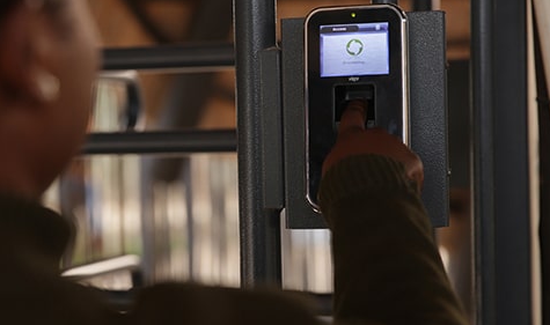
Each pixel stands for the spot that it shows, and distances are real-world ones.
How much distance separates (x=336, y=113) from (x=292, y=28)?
3.8 inches

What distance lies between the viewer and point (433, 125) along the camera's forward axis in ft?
3.45

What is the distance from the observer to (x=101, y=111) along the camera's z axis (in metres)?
6.45

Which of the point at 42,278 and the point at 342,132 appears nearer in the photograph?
the point at 42,278

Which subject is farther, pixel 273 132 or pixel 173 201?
pixel 173 201

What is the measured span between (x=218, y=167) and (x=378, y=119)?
4131 mm

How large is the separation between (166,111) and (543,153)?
190 inches

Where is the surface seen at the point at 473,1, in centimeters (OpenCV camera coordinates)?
(24, -19, 128)

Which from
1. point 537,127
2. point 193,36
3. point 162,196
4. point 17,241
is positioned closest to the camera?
point 17,241

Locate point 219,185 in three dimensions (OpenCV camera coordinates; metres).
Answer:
(-0.25, 0.10, 4.79)

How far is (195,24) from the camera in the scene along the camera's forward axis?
19.2ft

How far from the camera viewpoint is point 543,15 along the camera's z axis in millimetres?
1202

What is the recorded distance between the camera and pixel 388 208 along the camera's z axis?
81 cm

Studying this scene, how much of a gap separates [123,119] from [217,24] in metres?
3.80

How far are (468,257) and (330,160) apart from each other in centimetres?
244

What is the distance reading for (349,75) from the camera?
1050 mm

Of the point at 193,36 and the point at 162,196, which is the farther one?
the point at 193,36

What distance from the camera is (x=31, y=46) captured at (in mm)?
582

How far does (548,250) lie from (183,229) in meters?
4.65

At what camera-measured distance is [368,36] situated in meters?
1.05

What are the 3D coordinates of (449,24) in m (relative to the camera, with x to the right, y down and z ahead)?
(0.93, -0.73, 5.68)

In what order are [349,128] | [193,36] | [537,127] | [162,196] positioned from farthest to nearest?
1. [193,36]
2. [162,196]
3. [537,127]
4. [349,128]

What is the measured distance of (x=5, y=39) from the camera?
1.87 ft
